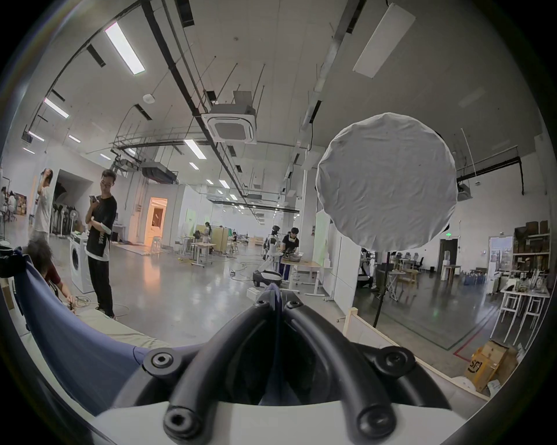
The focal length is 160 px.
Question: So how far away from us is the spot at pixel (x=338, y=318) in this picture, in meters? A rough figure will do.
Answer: 2.4 metres.

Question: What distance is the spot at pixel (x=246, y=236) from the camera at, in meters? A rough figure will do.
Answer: 7.3 metres.

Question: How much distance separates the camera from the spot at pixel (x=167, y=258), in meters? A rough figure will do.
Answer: 4.9 metres.

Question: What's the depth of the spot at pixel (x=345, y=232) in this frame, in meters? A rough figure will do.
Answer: 1.0 metres.

